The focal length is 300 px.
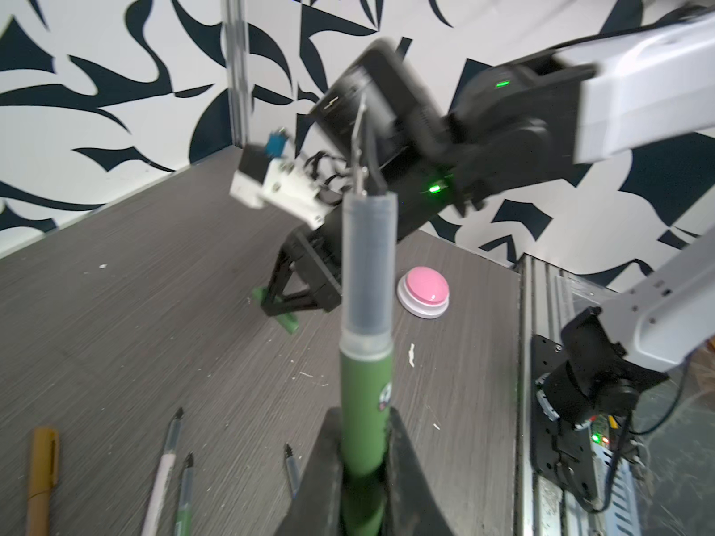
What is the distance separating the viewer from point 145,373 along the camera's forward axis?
35.0 cm

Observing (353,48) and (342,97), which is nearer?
(342,97)

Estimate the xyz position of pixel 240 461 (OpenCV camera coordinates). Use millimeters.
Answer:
(-119, 183, 312)

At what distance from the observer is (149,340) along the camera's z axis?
376 millimetres

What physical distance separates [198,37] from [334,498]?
2.483 feet

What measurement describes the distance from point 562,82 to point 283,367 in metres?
0.371

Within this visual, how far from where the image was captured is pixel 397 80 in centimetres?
17.8

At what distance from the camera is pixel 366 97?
183 mm

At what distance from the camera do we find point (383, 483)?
0.222 ft

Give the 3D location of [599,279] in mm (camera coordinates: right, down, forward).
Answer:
(495, 22, 607)

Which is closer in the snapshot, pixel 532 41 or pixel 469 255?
pixel 532 41

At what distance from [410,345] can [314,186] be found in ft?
0.891

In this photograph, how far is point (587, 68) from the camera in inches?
6.17

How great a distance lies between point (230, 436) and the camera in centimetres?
32.5

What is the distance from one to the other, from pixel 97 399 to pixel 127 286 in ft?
0.491

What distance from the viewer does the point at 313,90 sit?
24.95 inches

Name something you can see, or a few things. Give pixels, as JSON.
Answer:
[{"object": "green pen", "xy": [366, 371]}]

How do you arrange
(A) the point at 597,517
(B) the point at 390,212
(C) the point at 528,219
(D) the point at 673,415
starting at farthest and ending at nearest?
(C) the point at 528,219 → (D) the point at 673,415 → (A) the point at 597,517 → (B) the point at 390,212
